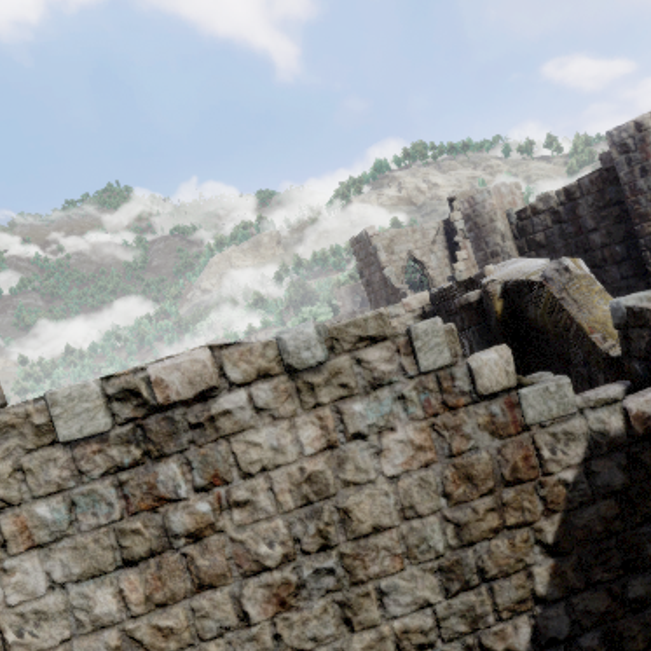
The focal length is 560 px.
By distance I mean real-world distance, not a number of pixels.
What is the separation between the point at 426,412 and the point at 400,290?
797 inches

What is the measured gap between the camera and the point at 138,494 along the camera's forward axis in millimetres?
5080

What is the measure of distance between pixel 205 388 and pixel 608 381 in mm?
5309

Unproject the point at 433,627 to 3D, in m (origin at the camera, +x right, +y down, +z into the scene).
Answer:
(1.04, 2.89, 5.09)

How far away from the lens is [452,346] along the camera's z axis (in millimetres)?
5707

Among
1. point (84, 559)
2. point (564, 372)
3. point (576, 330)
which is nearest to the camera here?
point (84, 559)

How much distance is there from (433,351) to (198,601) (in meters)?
3.09

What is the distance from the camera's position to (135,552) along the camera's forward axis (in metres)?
5.03

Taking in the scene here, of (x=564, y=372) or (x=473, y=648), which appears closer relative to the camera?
(x=473, y=648)

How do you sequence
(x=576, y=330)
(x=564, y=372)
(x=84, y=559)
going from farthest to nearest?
(x=564, y=372), (x=576, y=330), (x=84, y=559)

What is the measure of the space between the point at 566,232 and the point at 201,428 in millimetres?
12870

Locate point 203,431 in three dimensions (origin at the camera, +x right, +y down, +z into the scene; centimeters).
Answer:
(-108, 98, 513)

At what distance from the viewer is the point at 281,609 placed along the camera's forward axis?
5.03 m

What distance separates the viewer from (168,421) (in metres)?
5.12

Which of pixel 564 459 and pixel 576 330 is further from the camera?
pixel 576 330

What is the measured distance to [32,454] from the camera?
5.05m

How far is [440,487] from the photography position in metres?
5.12

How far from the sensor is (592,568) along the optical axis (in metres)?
5.16

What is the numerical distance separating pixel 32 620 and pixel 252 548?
1904mm

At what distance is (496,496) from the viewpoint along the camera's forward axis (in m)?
5.13

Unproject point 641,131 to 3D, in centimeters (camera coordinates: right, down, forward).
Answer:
(729, -444, 1238)

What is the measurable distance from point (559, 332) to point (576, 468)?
344 cm
